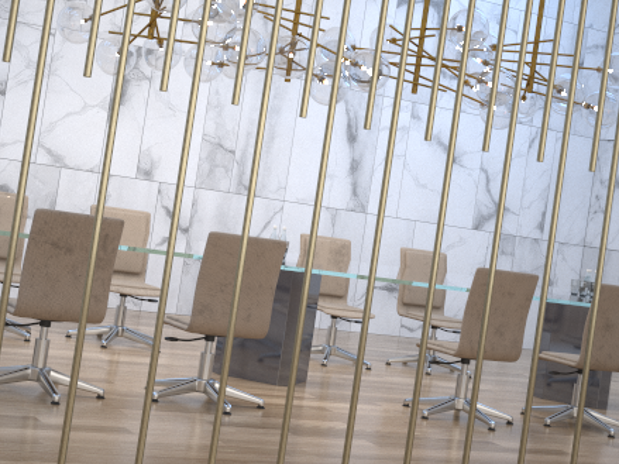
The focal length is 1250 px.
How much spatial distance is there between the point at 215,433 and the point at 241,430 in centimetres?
274

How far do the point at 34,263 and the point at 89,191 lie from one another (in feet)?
17.2

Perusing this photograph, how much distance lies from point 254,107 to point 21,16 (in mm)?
2510

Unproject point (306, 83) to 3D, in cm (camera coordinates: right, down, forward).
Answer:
(-1, -47, 391)

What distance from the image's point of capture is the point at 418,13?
13.3m

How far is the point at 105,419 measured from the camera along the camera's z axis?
6294 millimetres

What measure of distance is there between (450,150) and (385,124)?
29.7 ft

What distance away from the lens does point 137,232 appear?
378 inches

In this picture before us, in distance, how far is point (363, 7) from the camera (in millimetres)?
12943

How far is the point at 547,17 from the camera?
46.4ft

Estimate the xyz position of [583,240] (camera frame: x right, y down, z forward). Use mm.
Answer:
(3166, 89, 14654)

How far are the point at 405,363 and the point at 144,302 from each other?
2.67 m

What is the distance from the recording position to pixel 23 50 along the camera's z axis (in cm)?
1123

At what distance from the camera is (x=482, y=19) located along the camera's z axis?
8477 millimetres

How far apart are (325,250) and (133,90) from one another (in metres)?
2.69

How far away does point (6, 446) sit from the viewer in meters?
5.35

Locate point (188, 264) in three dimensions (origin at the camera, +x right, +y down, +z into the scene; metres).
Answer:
(-1.19, 0.31, 12.23)

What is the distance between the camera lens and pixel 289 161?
499 inches
